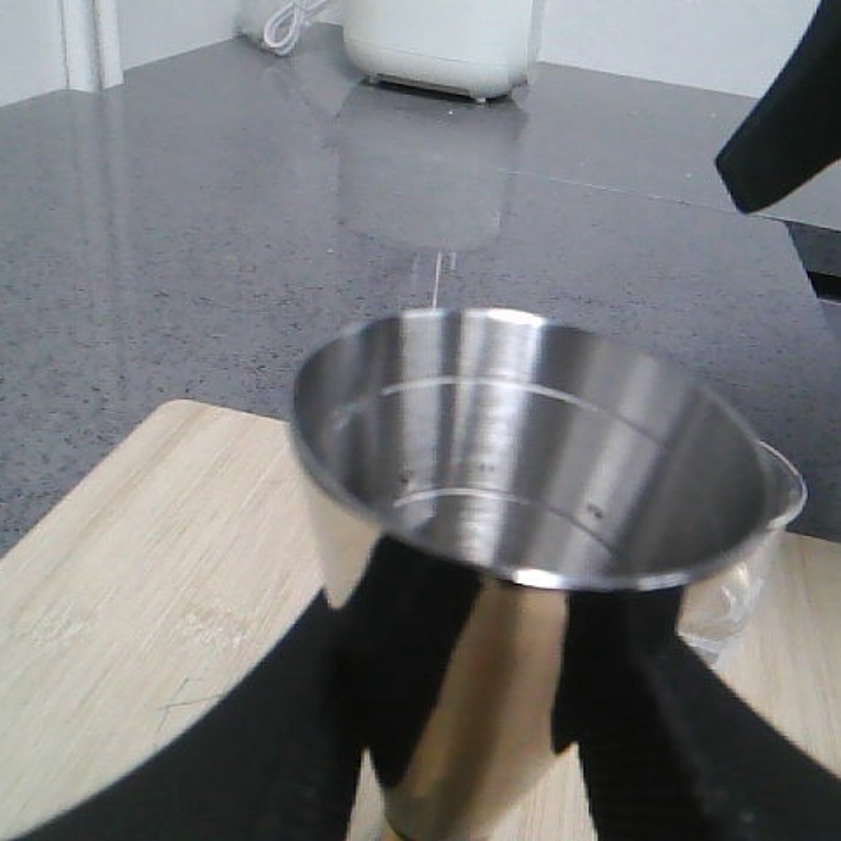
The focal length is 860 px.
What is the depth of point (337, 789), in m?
0.094
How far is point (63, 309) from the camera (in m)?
0.418
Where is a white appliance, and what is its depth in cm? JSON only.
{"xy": [470, 48], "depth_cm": 87.9}
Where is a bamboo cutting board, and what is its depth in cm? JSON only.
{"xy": [135, 605], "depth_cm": 24.0}
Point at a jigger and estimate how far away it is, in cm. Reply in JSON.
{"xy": [505, 463], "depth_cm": 10.7}
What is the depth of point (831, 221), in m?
0.731
